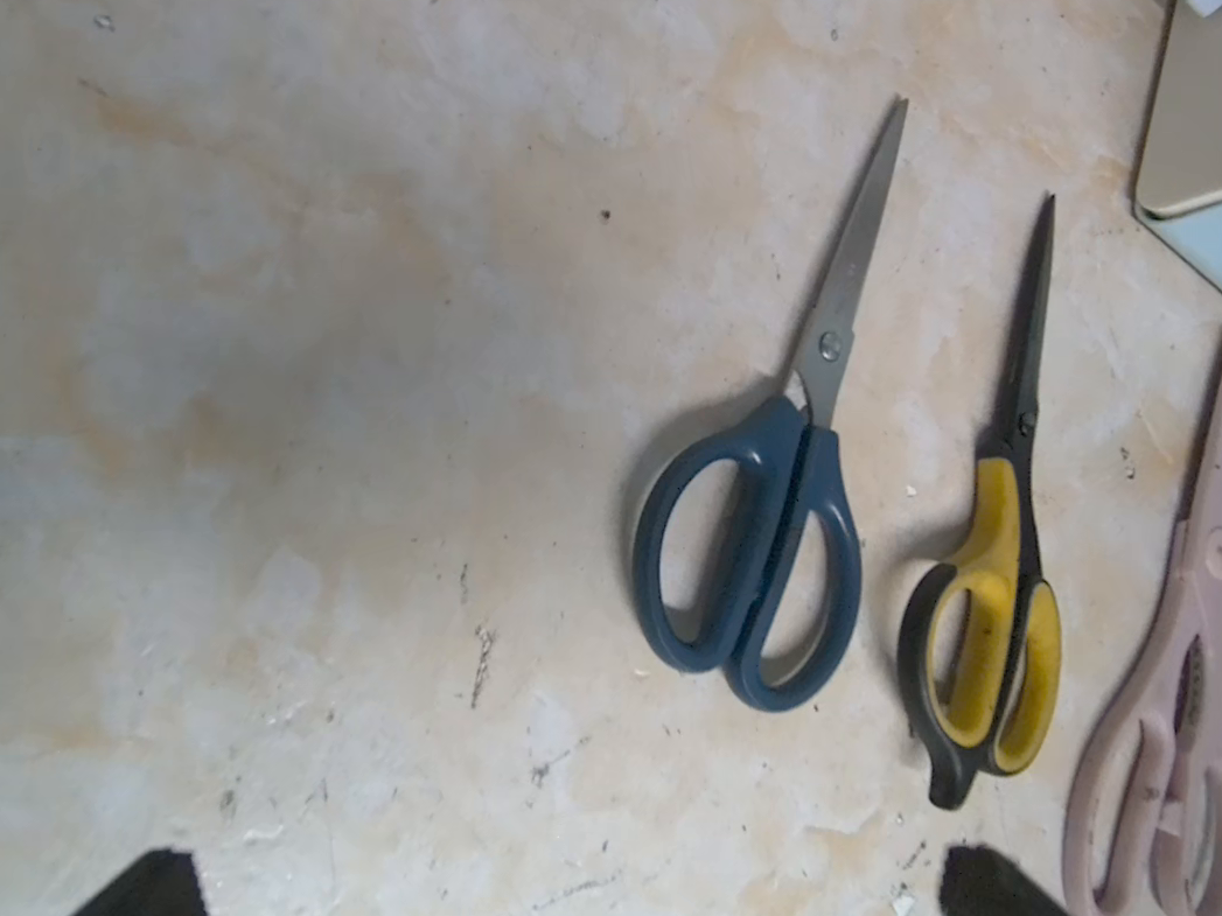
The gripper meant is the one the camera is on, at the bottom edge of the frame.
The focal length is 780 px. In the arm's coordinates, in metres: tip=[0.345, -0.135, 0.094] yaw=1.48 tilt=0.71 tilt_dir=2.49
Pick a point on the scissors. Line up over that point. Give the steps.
Scissors: at (780, 447)
Spot straight below the gripper: (436, 735)
Error right in the picture ≈ 0.082 m
Error up in the picture ≈ 0.061 m
Picture right, in the arm's axes = (cos(yaw), sin(yaw)) = (cos(1.48), sin(1.48)) = (0.091, 0.996)
Picture up, in the arm's axes = (-sin(yaw), cos(yaw)) = (-0.996, 0.091)
Move = error right × picture right + error up × picture up = 0.082 × (0.091, 0.996) + 0.061 × (-0.996, 0.091) = (-0.053, 0.087) m
New position = tip + move = (0.345, -0.135) + (-0.053, 0.087) = (0.292, -0.048) m
Length of the move = √((-0.053)² + 0.087²) = 0.102 m
Lined up before the move (within 0.02 m)? 0.102 ≥ 0.02, so no
